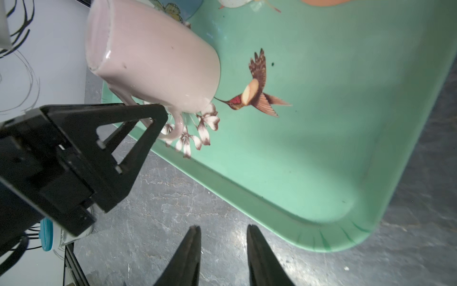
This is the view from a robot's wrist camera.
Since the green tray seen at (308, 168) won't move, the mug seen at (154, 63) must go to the right in the image to meet it.
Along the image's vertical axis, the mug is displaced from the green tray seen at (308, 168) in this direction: up.
